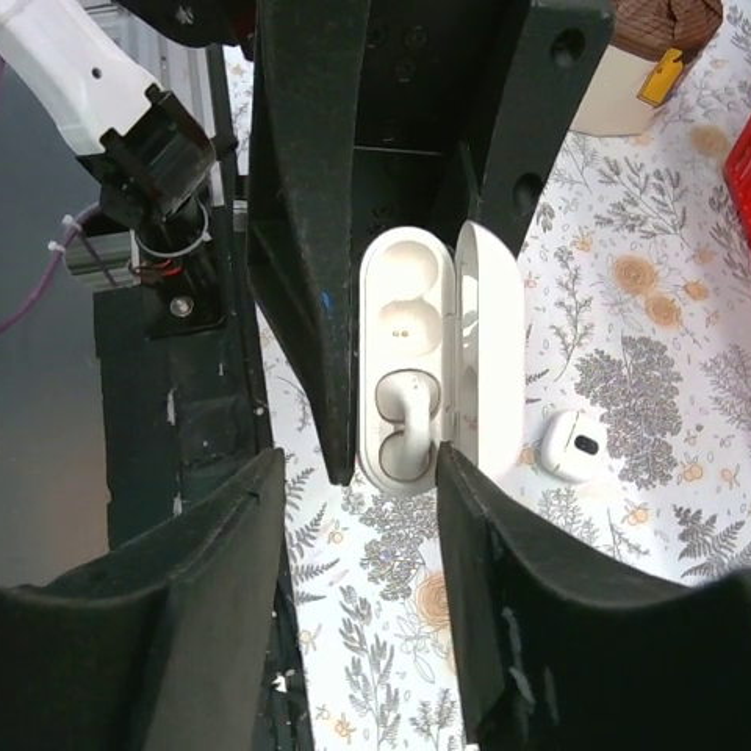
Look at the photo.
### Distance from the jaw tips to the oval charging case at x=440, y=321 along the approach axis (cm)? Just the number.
2.9

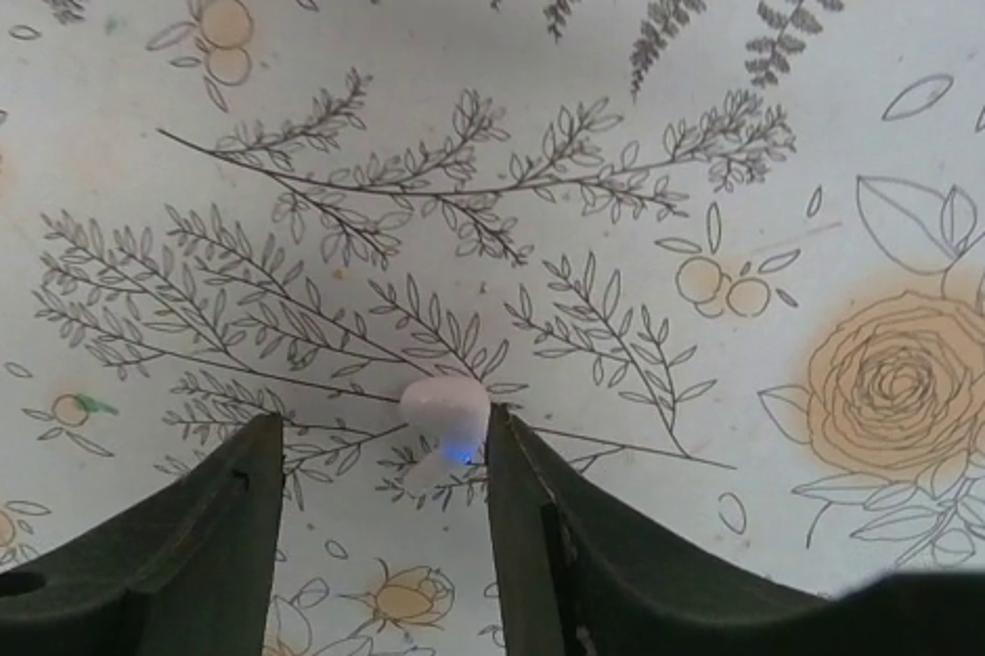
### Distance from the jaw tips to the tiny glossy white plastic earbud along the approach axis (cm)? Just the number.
2.0

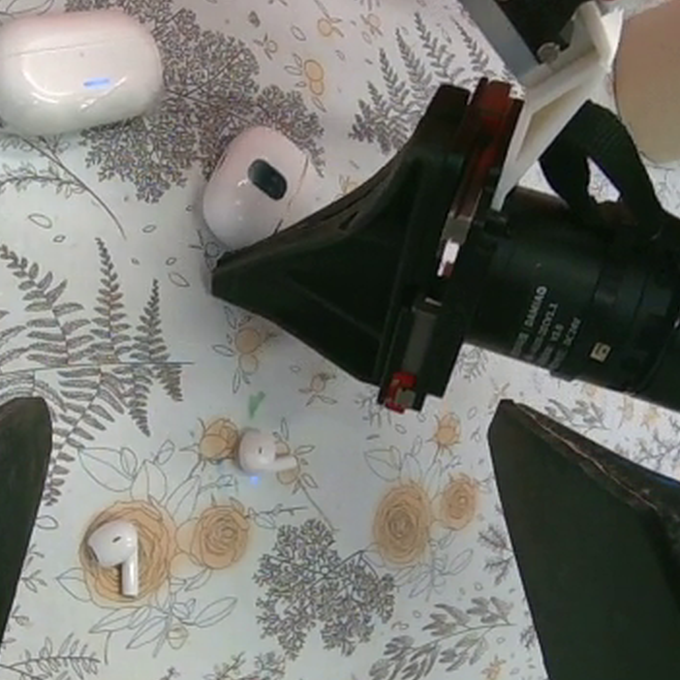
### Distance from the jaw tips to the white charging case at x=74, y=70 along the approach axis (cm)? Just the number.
15.2

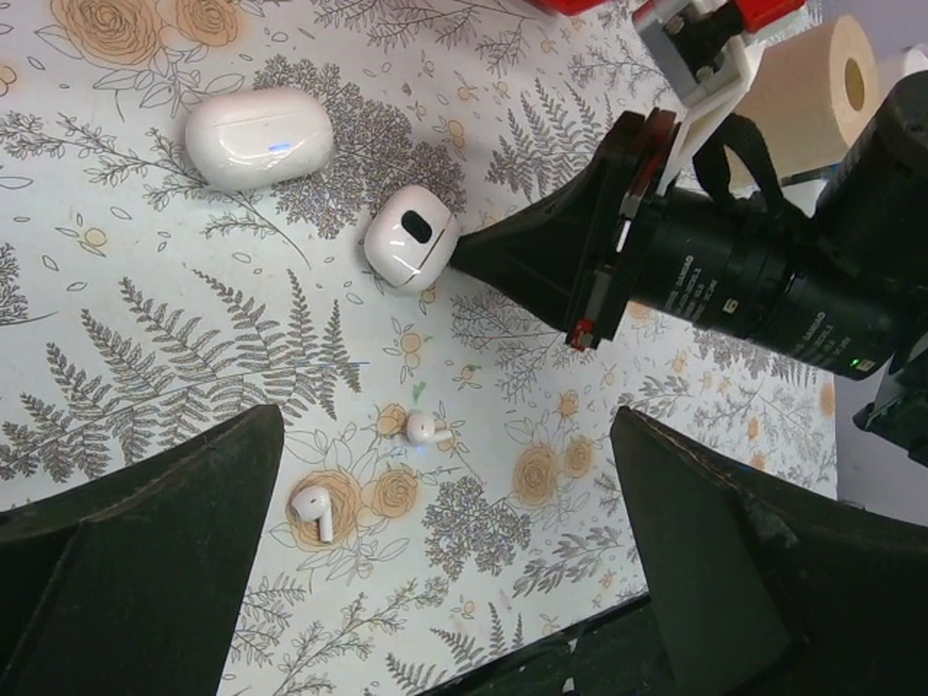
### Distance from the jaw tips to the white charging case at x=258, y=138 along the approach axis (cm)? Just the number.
14.6

